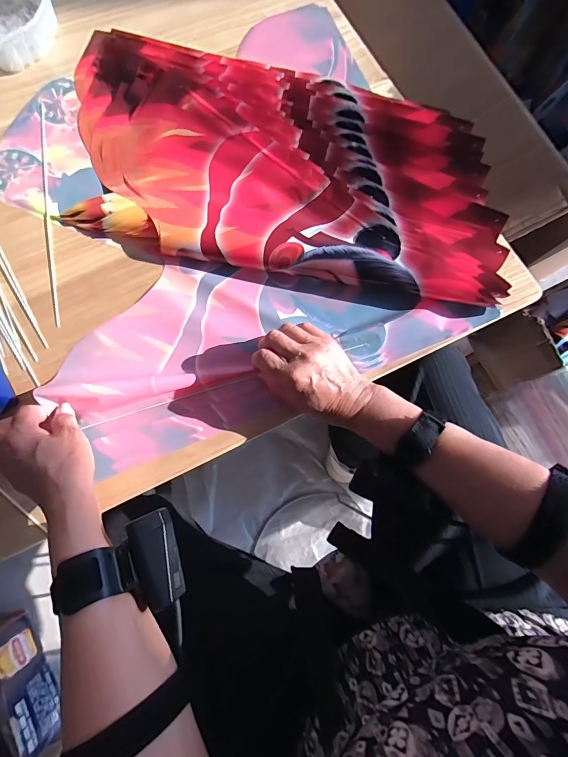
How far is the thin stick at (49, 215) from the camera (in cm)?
45.8
